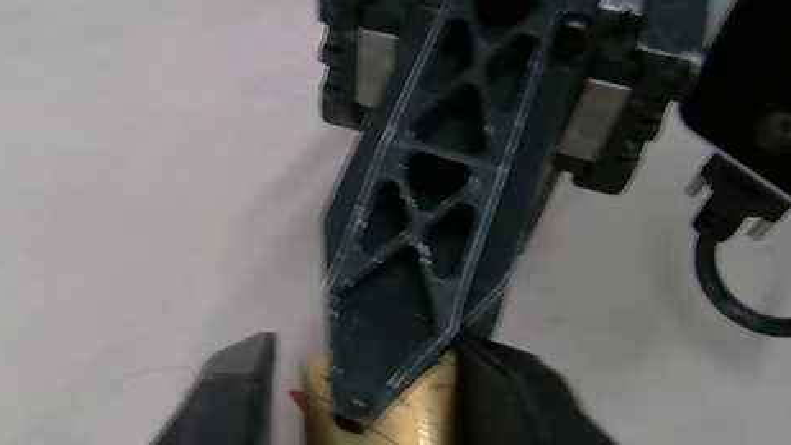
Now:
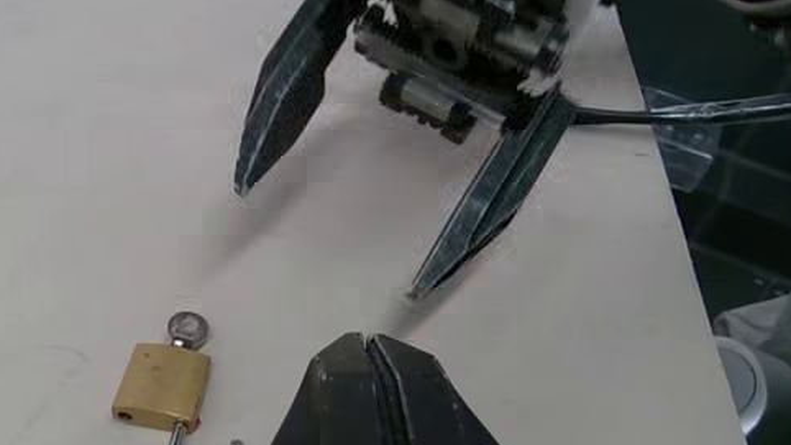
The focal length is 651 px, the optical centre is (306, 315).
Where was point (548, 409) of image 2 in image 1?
[699, 388]
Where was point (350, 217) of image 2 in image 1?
hidden
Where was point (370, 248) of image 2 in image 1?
hidden
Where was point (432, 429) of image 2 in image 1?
on the gripper
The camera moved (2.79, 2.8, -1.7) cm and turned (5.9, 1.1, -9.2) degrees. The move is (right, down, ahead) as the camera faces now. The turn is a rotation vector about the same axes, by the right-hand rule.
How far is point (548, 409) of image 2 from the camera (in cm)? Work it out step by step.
Match in image 1: (699, 388)
Lens distortion: small
With the camera's turn undone = (699, 388) rotated by (-5.9, -1.1, 9.2) degrees = (668, 518)
Disparity in x = 668 - 548 = 120 px
Pixels from centre = 668 - 306 = 362 px
Depth = (focal length * move right - pixels from centre * move ahead) / disparity = (651 * 2.79 - 362 * (-1.7)) / 120 = (1816.29 - (-615.4)) / 120 = 2431.69 / 120 = 20.3 cm
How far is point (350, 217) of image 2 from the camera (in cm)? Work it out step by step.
Match in image 1: hidden, so can't triangulate
Estimated depth: about 24.2 cm
